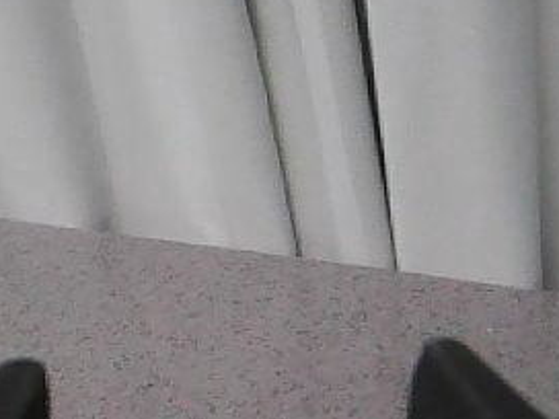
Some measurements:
**Question:** What is the depth value of the surface at (40,284)?
**Answer:** 29.3 inches.

**Question:** Is the surface at (401,309) out past 10 inches from the camera?
**Answer:** Yes.

**Question:** How far is the surface at (222,150) from where the picture was taken?
**Answer:** 28.1 inches.

**Question:** Estimate, in the real 3D scene, the distance from the surface at (222,150) to the surface at (494,352).
**Answer:** 9.2 inches.

**Question:** Find the distance between the surface at (7,60) and the camera.
**Answer:** 29.8 inches.

**Question:** I want to know how far the surface at (7,60) is from the surface at (401,309).
**Answer:** 13.9 inches.

**Question:** Distance, the surface at (512,169) to the surface at (362,109)?
**Answer:** 4.0 inches.

**Question:** Please report the distance between the lens and the surface at (362,109).
**Answer:** 25.7 inches.

